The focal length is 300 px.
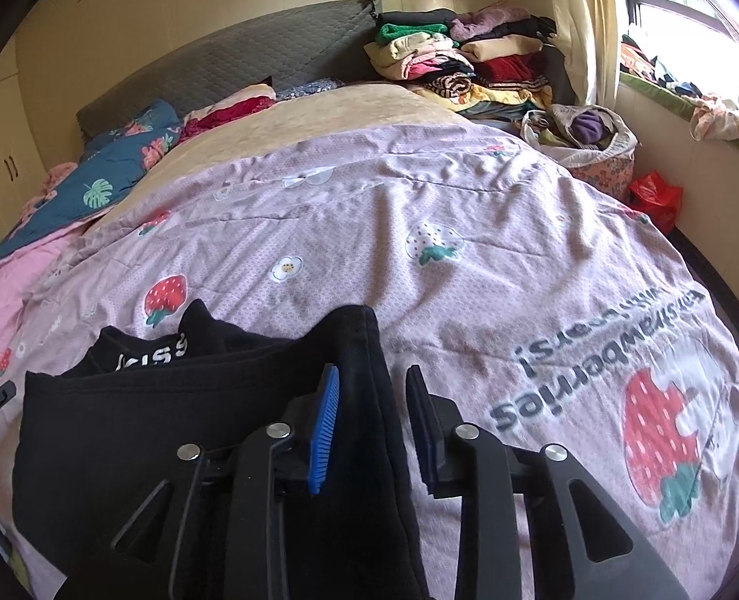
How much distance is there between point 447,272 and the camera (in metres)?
0.224

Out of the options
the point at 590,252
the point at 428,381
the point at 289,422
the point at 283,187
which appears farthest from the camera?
the point at 283,187

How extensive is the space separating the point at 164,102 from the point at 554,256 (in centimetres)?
195.5

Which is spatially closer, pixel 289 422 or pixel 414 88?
pixel 289 422

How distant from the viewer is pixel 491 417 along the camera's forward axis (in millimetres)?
149

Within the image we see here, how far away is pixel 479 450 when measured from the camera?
66 mm

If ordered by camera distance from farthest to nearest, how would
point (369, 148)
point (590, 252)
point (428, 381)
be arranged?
point (369, 148)
point (590, 252)
point (428, 381)

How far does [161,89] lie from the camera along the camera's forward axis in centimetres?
115.1

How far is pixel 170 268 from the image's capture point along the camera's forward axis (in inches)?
11.78

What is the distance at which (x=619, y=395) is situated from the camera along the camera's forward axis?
136 mm

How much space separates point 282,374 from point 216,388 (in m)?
0.050

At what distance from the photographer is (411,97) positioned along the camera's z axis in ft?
2.701

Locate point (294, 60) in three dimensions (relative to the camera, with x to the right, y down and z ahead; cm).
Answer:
(-43.5, -137.7, 126.8)

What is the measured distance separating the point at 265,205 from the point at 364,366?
305mm

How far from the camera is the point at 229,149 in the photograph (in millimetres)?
707

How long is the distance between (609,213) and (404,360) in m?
0.315

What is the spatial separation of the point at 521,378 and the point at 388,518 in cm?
11.2

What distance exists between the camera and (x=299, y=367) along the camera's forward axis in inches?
6.50

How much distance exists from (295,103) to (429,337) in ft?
4.418

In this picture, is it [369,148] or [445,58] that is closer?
[369,148]

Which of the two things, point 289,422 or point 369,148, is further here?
point 369,148

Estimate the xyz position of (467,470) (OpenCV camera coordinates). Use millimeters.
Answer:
(25, 43, 64)

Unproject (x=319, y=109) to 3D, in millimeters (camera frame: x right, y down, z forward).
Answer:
(-174, -652, 868)
